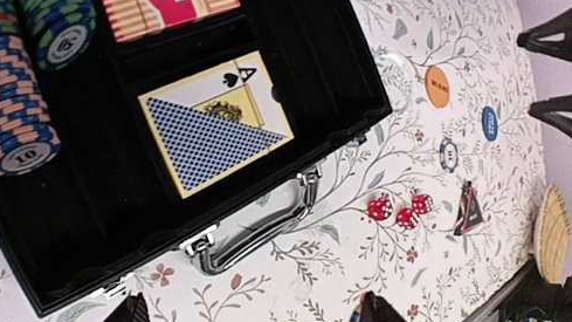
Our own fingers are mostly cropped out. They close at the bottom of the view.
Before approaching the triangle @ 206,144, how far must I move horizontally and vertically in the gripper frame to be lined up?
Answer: left: 2.9 centimetres, then down: 3.0 centimetres
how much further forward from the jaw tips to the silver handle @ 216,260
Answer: about 12.2 centimetres
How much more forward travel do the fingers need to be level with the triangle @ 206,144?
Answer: about 14.3 centimetres
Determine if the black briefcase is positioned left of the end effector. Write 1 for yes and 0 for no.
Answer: 1
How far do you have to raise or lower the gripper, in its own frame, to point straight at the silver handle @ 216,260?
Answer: down: 10.6 centimetres
